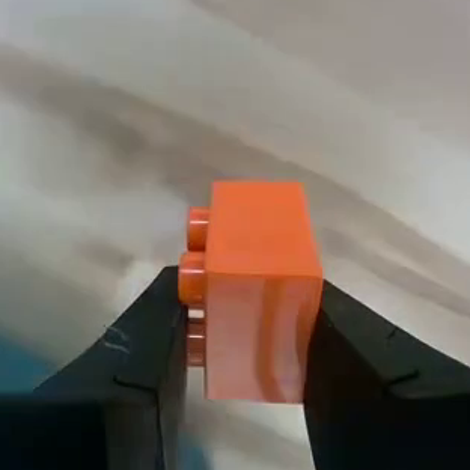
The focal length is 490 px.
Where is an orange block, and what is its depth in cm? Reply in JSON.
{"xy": [250, 291], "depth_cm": 8.1}
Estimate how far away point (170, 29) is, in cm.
15.6
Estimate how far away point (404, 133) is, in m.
0.164
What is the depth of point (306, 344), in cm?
8.6
